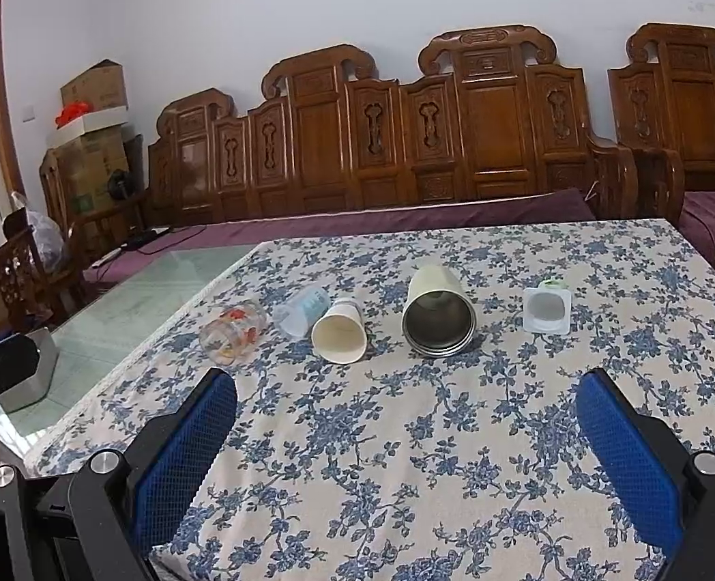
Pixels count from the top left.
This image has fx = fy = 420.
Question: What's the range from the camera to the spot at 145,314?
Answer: 823 millimetres

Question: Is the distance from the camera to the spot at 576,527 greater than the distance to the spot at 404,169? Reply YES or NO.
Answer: NO

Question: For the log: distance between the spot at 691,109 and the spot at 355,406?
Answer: 1567 millimetres

